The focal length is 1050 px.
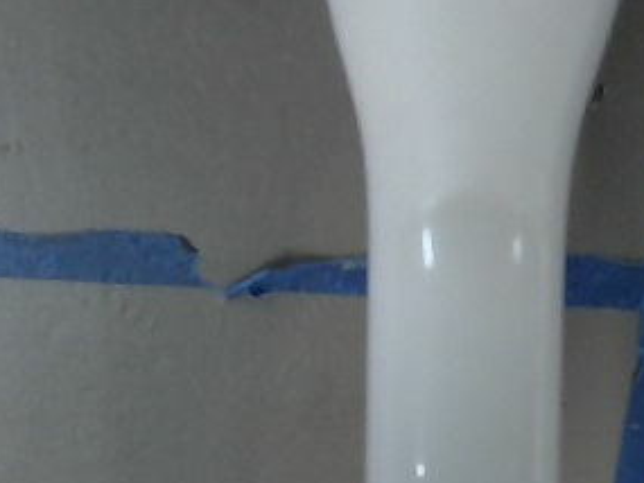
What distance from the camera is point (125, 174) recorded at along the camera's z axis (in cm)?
18.0

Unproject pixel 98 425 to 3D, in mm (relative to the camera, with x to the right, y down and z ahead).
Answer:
(-42, 34, 197)

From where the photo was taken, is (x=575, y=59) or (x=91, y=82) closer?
(x=575, y=59)

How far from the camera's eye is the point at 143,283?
0.611ft

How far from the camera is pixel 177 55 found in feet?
0.565

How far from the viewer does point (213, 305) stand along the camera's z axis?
18.7cm

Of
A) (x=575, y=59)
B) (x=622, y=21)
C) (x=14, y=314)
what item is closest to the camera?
(x=575, y=59)

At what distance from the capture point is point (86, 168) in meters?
0.180

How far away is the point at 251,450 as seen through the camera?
197mm

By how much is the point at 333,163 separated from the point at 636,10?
0.054 metres

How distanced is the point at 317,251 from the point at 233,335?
0.022 metres

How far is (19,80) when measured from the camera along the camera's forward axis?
0.175 m

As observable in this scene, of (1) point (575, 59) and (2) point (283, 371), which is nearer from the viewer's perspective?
(1) point (575, 59)

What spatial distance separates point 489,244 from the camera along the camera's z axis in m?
0.117

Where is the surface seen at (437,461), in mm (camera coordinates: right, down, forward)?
(13, 25, 118)

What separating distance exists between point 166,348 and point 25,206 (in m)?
0.034

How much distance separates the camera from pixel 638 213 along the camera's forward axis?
175 mm

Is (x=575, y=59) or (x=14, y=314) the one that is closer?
(x=575, y=59)

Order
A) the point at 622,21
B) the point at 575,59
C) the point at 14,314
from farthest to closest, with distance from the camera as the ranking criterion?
the point at 14,314 > the point at 622,21 > the point at 575,59

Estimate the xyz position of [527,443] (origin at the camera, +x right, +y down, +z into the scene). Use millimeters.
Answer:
(24, 23, 119)

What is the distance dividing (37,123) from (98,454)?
6.4 cm

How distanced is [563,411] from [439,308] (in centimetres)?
8.2
